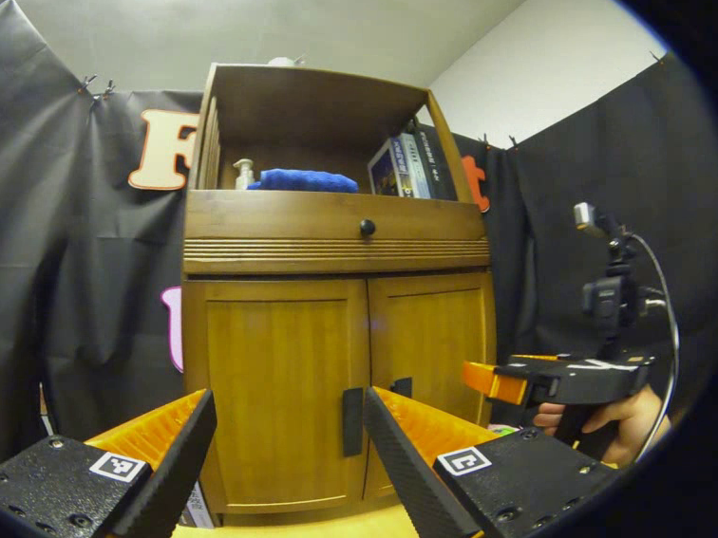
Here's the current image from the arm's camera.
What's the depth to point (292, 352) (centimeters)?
Around 40.6 centimeters.
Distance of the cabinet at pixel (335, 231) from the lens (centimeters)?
It's roughly 45.8 centimeters from the lens.
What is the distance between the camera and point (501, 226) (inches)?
Its depth is about 47.0 inches.
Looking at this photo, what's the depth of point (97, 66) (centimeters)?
Roughly 101.8 centimeters from the viewpoint.
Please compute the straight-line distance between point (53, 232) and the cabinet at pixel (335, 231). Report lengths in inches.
Roughly 24.6 inches in a straight line.
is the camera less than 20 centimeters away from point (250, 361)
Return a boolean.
False
